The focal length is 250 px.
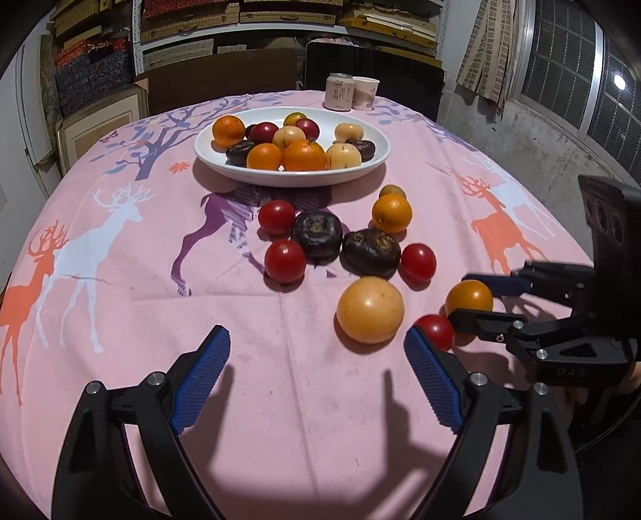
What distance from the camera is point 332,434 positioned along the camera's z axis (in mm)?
110

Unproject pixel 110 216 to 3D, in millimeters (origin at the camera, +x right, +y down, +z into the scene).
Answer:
(-234, -53, 202)

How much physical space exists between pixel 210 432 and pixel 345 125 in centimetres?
36.4

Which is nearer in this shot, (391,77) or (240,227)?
(240,227)

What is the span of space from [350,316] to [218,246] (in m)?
0.125

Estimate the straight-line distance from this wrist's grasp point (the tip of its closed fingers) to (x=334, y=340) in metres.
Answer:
0.026

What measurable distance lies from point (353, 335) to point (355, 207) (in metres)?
0.143

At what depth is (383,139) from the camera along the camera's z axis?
11.68 inches

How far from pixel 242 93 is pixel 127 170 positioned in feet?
3.629

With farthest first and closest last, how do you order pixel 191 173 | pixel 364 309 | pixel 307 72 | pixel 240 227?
1. pixel 307 72
2. pixel 191 173
3. pixel 240 227
4. pixel 364 309

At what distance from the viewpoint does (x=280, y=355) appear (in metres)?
0.140

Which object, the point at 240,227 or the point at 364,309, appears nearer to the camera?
the point at 364,309

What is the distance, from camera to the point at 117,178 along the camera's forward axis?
26.1 cm

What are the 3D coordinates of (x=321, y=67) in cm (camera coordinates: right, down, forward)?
(2.3, -108.6, 104.7)

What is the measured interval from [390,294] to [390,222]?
3.32 inches

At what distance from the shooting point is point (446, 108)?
136.8 cm

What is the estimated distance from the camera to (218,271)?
0.579 feet

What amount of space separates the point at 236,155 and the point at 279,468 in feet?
0.936

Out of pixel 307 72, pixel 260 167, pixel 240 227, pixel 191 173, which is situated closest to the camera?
pixel 240 227

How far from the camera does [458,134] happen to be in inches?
54.12

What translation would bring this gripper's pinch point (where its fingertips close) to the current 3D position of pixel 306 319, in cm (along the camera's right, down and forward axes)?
(-0.7, 0.1, 2.8)

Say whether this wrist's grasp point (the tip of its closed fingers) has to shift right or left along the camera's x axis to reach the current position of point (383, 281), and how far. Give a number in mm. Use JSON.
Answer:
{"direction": "right", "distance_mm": 41}

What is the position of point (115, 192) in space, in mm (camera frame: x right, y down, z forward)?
(-268, -95, 236)

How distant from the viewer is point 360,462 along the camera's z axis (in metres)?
0.098

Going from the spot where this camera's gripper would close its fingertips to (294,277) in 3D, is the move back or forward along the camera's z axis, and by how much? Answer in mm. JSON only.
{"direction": "forward", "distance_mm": 35}

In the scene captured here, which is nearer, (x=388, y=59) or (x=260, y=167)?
(x=260, y=167)

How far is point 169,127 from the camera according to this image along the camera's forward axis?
1.315 ft
